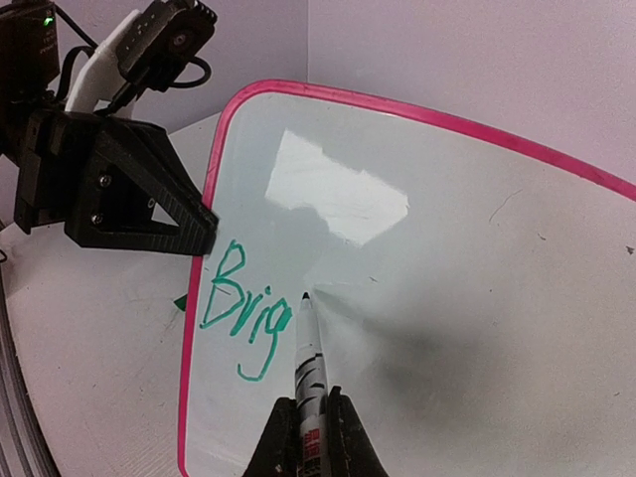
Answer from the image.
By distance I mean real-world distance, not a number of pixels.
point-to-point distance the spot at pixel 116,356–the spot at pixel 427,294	32.1 cm
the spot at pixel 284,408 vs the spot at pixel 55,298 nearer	the spot at pixel 284,408
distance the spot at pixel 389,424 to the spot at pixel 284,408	8.3 cm
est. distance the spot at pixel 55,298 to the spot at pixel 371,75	70.3 cm
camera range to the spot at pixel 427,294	12.6 cm
